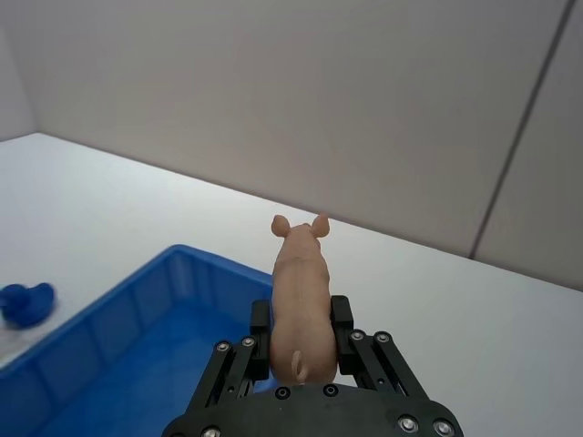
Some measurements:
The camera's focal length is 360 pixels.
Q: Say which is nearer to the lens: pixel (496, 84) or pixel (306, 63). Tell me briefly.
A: Pixel (496, 84) is nearer the lens.
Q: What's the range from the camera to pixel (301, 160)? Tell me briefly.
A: It's about 56.7 centimetres away.
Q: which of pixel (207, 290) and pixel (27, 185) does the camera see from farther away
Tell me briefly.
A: Pixel (27, 185) is more distant.
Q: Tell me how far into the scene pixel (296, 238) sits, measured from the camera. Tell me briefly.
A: The camera is 18.2 centimetres from pixel (296, 238).
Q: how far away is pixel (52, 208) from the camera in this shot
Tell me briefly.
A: Pixel (52, 208) sits about 56.9 centimetres away.
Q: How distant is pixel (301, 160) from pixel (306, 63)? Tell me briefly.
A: Around 14.4 centimetres, point to point.
